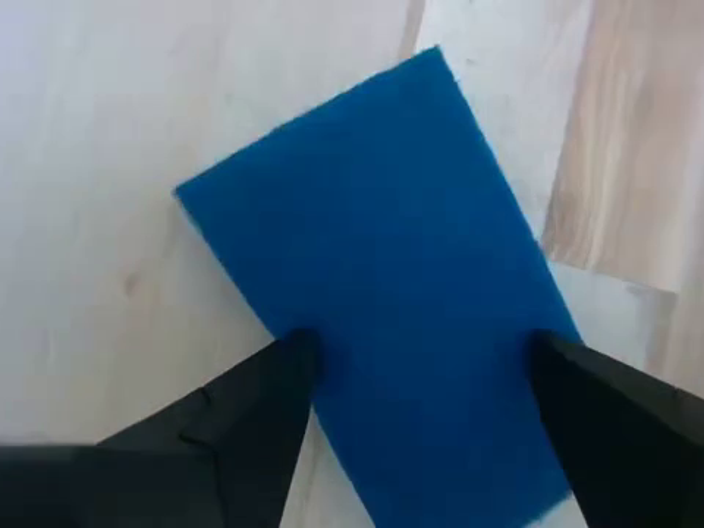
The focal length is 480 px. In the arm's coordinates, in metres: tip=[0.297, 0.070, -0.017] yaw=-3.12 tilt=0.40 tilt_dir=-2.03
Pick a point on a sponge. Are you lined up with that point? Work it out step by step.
Sponge: pixel (390, 294)
Where the gripper would land: (421, 346)
Gap right in the picture: about -0.010 m
Gap up in the picture: about 0.013 m
Picture right, in the arm's axes = (cos(yaw), sin(yaw)) = (cos(-3.12), sin(-3.12)) = (-1.000, -0.022)
Picture up, in the arm's axes = (-sin(yaw), cos(yaw)) = (0.022, -1.000)
Move = gap right * picture right + gap up * picture up = -0.010 * (-1.000, -0.022) + 0.013 * (0.022, -1.000) = (0.010, -0.013) m
Target = tip + move = (0.297, 0.070) + (0.010, -0.013) = (0.307, 0.057) m
Length of the move = sqrt(0.010^2 + (-0.013)^2) = 0.016 m
Lined up (within 0.02 m)? 0.016 < 0.02, so yes
